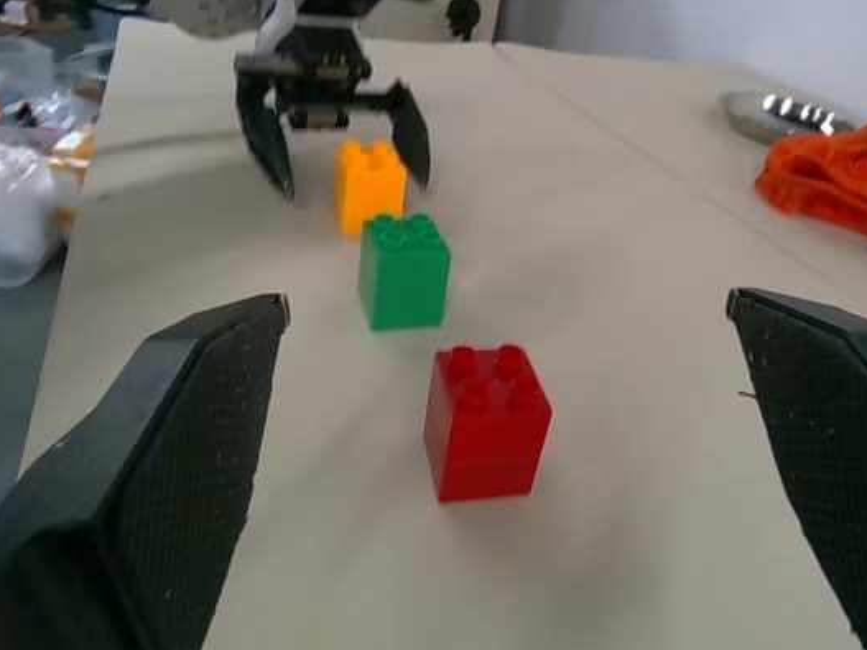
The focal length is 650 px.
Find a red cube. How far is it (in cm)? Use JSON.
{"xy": [487, 417], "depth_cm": 19.2}
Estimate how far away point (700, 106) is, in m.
0.709
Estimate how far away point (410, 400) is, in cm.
24.6
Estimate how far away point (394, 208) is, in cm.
34.6
